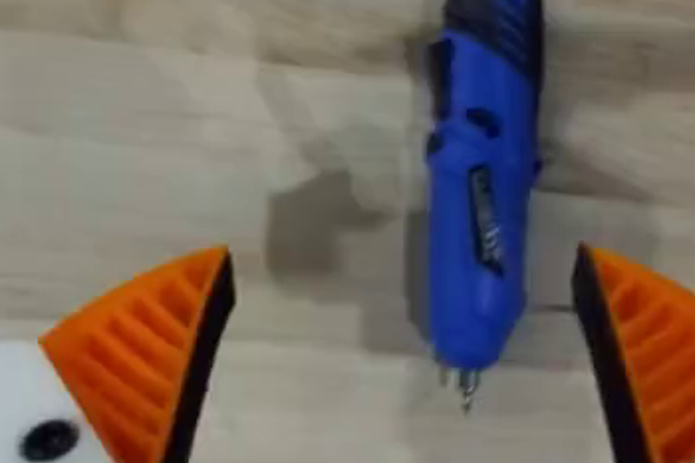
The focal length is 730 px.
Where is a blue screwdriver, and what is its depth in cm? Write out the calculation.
Pixel: (485, 152)
Edge pixels: (425, 154), (538, 159)
Size in pixels = sqrt((538 - 425)^2 + (159 - 154)^2) = 113 px
True size ≈ 5.2 cm
Distance from the camera = focal length * true size / size in pixels = 730 * 5.2 / 113 = 33.6 cm
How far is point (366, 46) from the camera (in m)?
0.358
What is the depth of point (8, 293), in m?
0.355
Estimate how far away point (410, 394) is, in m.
0.375
